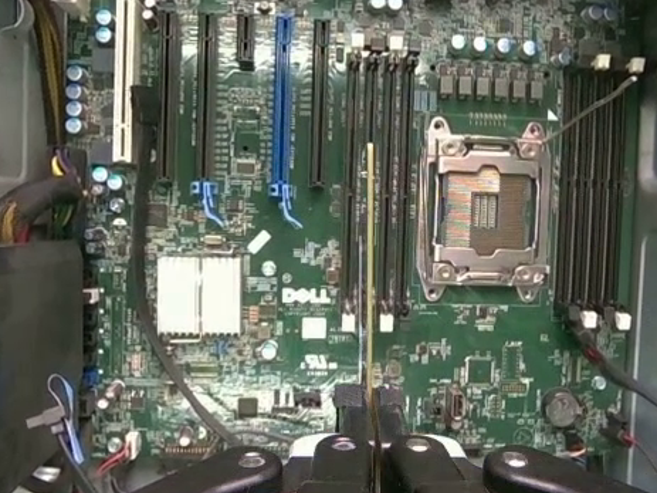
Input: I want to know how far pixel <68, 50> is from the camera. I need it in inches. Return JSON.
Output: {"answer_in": 11.7}
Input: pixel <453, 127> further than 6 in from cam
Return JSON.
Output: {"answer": true}
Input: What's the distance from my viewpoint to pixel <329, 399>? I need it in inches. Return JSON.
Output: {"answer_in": 12.5}
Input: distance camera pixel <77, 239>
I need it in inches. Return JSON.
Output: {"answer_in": 11.3}
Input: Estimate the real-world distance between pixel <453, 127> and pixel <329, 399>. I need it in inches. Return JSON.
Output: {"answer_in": 6.7}
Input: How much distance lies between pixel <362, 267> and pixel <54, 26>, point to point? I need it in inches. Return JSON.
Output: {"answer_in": 7.9}
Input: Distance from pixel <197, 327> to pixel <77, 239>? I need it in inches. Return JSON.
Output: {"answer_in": 3.0}
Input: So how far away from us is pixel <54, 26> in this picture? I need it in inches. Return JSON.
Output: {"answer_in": 10.9}
